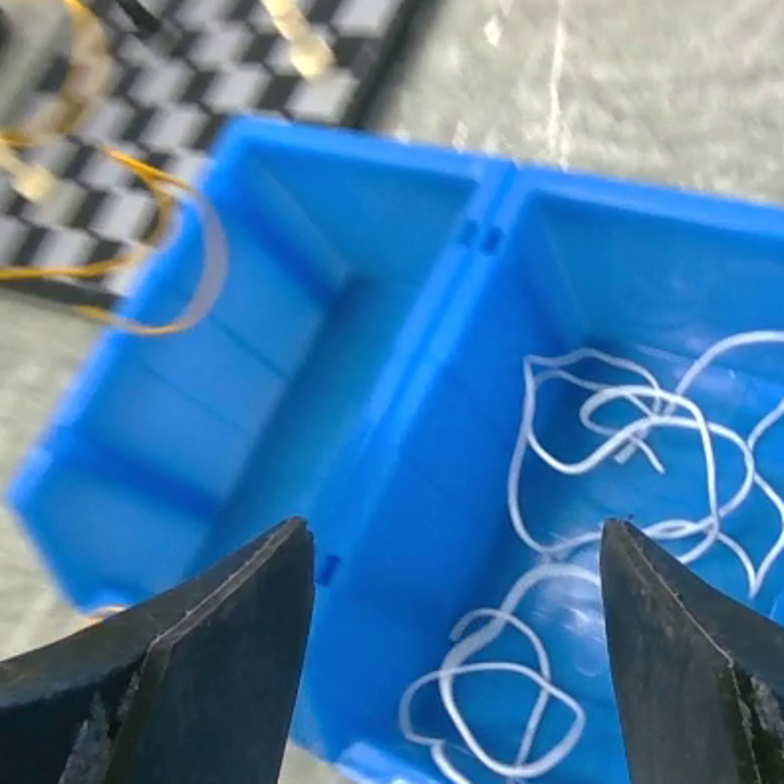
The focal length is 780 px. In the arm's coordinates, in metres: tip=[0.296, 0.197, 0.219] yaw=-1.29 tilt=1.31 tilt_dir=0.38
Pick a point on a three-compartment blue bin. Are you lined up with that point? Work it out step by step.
Three-compartment blue bin: at (342, 393)
Spot straight below the gripper: (639, 673)
Gap right in the image ≈ -0.149 m
Gap up in the image ≈ 0.152 m
Image right, in the arm's axes = (cos(yaw), sin(yaw)) = (cos(-1.29), sin(-1.29)) = (0.277, -0.961)
Image up, in the arm's axes = (-sin(yaw), cos(yaw)) = (0.961, 0.277)
Move = gap right × image right + gap up × image up = -0.149 × (0.277, -0.961) + 0.152 × (0.961, 0.277) = (0.105, 0.185) m
New position = tip + move = (0.296, 0.197) + (0.105, 0.185) = (0.401, 0.382) m
Distance to move = √(0.105² + 0.185²) = 0.213 m
Lined up (within 0.02 m)? 0.213 ≥ 0.02, so no
